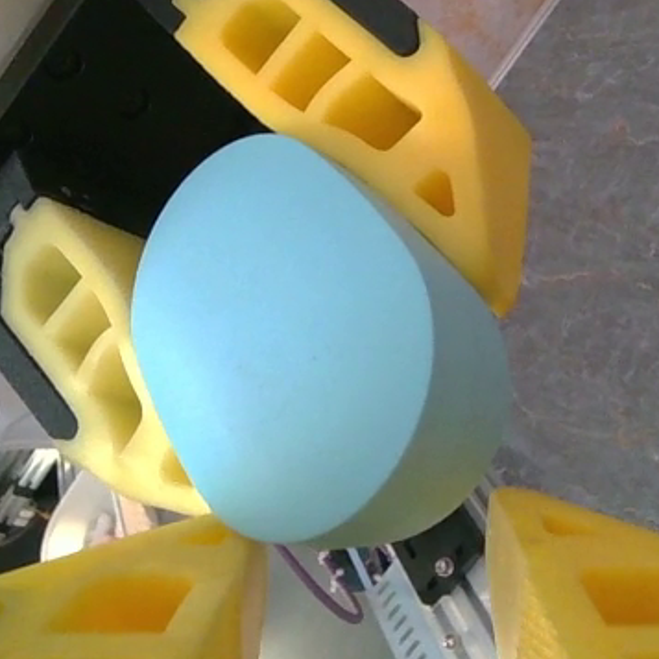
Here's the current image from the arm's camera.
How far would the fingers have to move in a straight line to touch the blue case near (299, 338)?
3 centimetres
